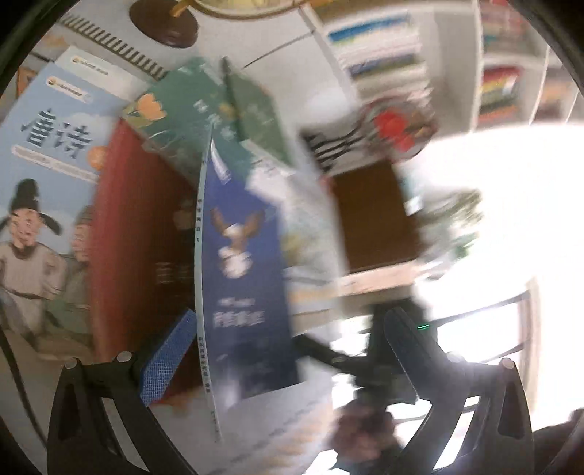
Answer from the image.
**Question:** How far away from the viewer does the spot at x=326, y=313 sit? Give it in m.
**Answer:** The depth is 0.454 metres.

**Question:** How far away from the viewer does the spot at x=182, y=242 sit? Give it in m.
**Answer:** The depth is 0.165 metres.

**Question:** How far away from the viewer does the spot at x=171, y=274 sit? Give it in m.
**Answer:** The depth is 0.148 metres.

**Question:** How far away from the viewer does the spot at x=465, y=152 sit? Give it in m.
**Answer:** The depth is 0.644 metres.

